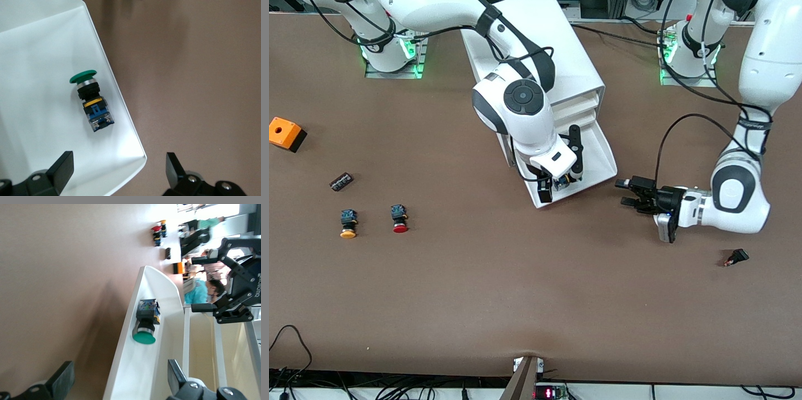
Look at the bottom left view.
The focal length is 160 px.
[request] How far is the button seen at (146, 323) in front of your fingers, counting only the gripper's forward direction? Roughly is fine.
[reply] about 0.11 meters
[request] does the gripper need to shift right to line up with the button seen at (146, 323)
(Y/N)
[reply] Y
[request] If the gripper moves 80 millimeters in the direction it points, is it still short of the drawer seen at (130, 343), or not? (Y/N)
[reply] Y
